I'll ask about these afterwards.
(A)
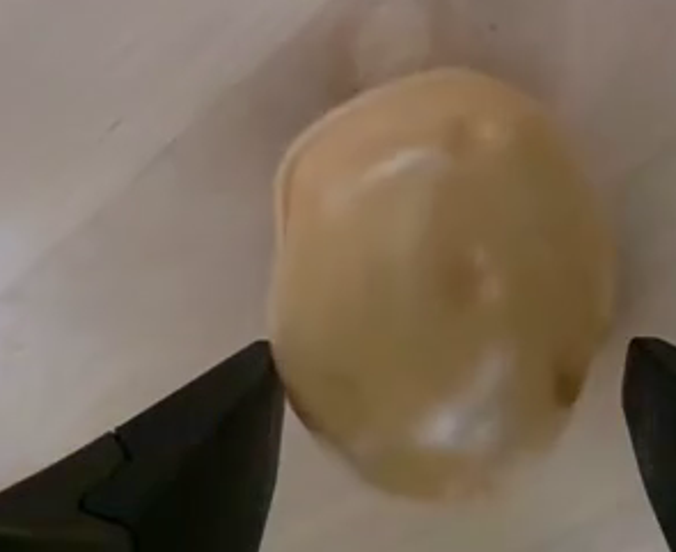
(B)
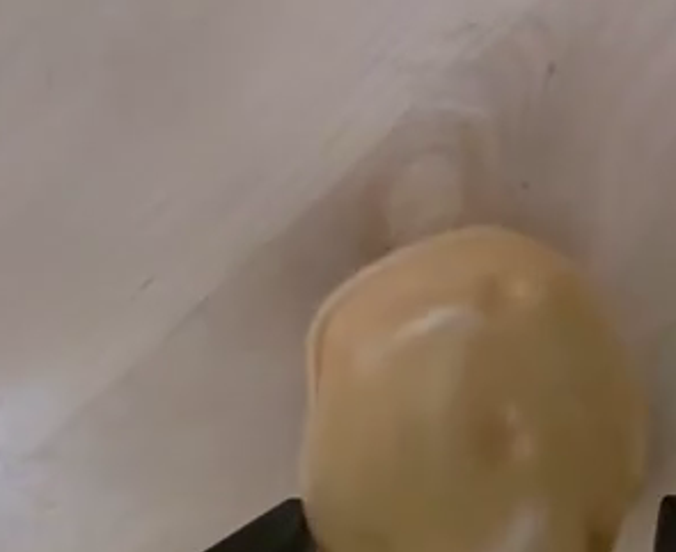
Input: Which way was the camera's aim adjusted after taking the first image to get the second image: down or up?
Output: up
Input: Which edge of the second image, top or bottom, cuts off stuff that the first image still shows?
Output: bottom
